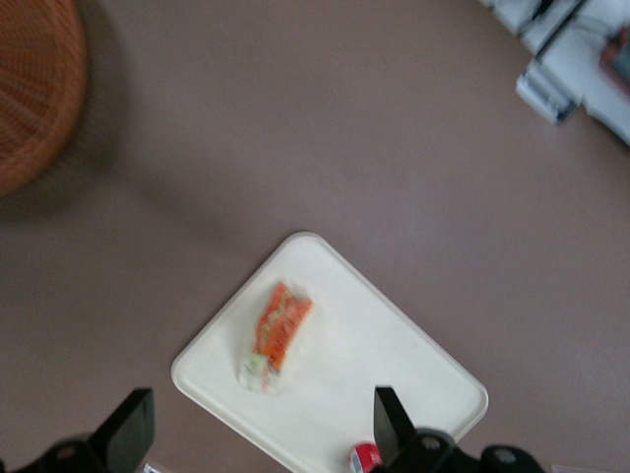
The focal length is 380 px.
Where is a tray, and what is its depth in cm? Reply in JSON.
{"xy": [394, 344], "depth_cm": 49.7}
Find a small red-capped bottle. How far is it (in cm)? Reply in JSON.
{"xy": [366, 455], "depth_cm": 50.4}
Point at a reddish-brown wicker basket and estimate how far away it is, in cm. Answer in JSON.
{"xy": [31, 88], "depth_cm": 38.9}
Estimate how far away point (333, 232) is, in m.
0.463
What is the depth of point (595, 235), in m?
0.498
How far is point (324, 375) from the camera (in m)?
0.495
